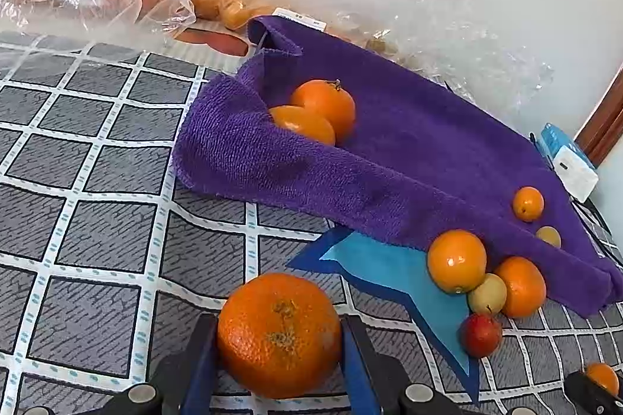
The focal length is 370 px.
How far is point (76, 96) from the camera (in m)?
0.18
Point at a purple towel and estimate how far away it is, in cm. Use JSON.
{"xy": [424, 164], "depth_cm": 26.2}
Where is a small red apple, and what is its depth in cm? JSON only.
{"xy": [480, 332], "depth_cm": 15.4}
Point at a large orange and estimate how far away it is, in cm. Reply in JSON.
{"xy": [279, 327], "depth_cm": 10.4}
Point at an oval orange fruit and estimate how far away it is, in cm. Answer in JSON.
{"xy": [457, 260], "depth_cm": 17.1}
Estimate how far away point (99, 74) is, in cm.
19.9
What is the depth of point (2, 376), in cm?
8.5
